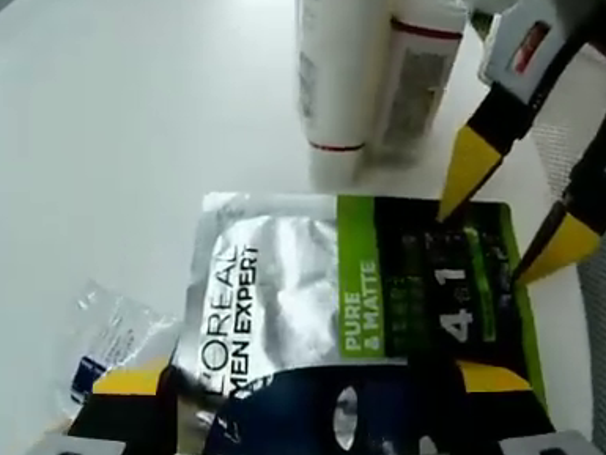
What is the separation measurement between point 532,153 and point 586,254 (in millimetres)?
103

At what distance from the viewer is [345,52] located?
0.092 metres

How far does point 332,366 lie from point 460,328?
5.6 cm

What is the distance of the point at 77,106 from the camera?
20.5 cm

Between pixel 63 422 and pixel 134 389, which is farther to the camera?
pixel 63 422

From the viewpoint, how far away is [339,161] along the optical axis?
0.462 ft

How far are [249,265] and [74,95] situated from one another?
0.723 feet

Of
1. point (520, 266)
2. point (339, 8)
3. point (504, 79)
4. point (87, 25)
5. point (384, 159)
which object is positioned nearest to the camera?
point (339, 8)

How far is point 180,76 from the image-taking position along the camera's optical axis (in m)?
0.213

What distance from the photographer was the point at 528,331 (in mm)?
123

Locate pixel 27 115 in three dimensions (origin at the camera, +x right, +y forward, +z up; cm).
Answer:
(-24.3, 20.7, 9.9)

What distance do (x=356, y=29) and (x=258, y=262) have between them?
9.8cm

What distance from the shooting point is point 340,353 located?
4.81 inches

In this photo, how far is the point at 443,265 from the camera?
13.8cm

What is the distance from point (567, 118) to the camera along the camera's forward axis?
19.6 cm

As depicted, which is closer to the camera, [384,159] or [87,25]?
[384,159]

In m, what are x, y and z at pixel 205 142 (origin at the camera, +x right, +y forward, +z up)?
(-0.055, 0.179, 0.048)

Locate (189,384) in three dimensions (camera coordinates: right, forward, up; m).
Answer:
(-0.044, 0.116, -0.062)

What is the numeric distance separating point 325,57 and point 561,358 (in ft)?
0.554

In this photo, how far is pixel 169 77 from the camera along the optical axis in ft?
0.697

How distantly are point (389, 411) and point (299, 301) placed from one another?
5.7cm

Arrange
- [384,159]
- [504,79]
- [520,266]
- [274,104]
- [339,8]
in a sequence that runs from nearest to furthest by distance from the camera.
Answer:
[339,8] < [504,79] < [520,266] < [384,159] < [274,104]
